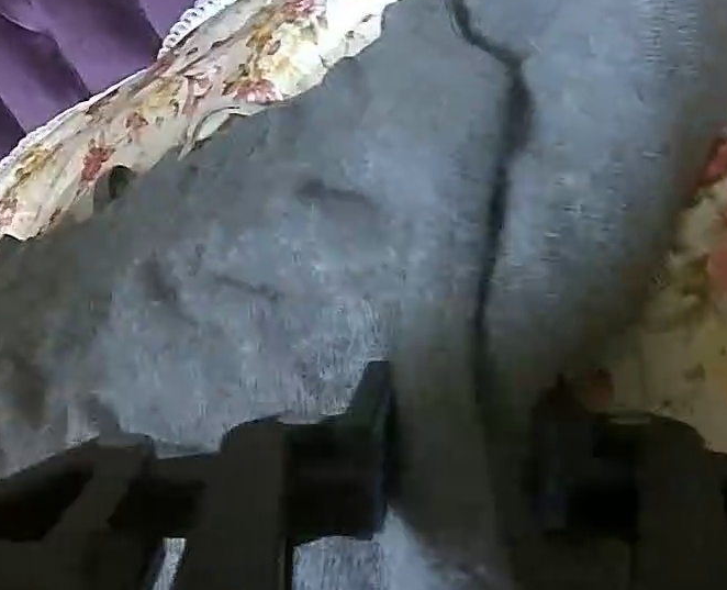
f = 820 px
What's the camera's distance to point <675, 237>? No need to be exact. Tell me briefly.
Point <675, 237> has a depth from the camera of 0.14m.

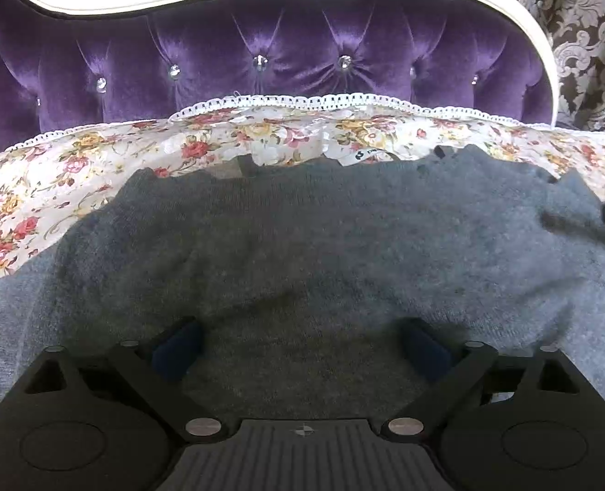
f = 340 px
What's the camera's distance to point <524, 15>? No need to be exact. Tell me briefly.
Point <524, 15> has a depth from the camera of 0.33m.

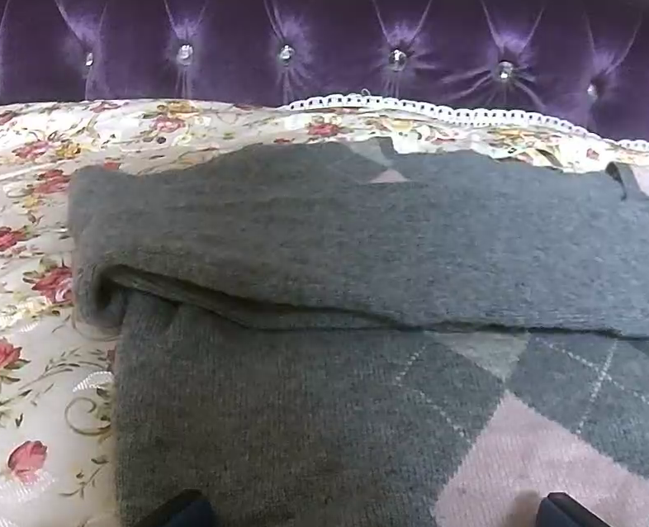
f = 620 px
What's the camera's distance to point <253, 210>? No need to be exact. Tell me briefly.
Point <253, 210> has a depth from the camera of 0.25m.

